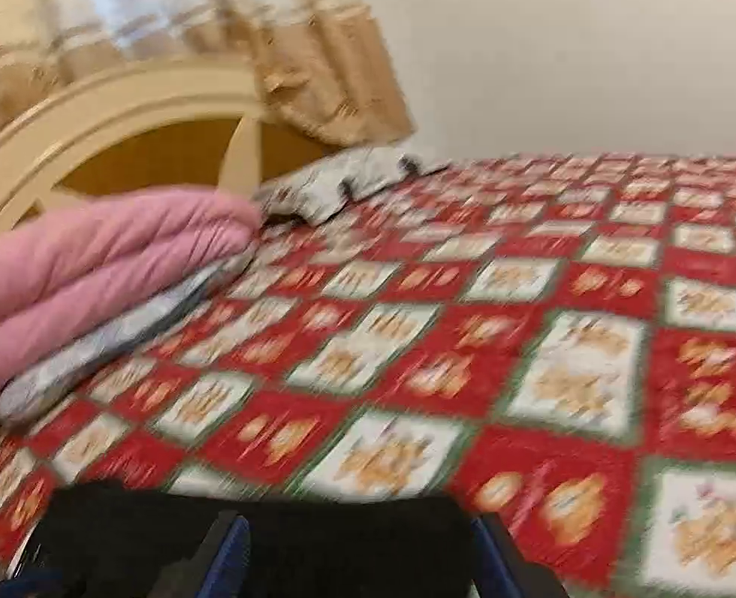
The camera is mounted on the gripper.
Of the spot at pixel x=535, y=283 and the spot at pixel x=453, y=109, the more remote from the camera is the spot at pixel x=453, y=109.
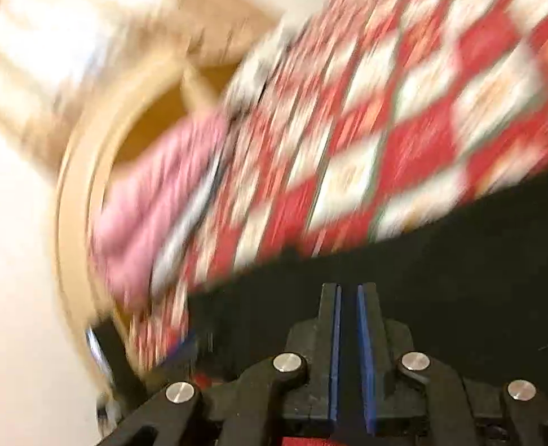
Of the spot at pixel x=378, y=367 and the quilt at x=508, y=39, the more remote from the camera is the quilt at x=508, y=39.
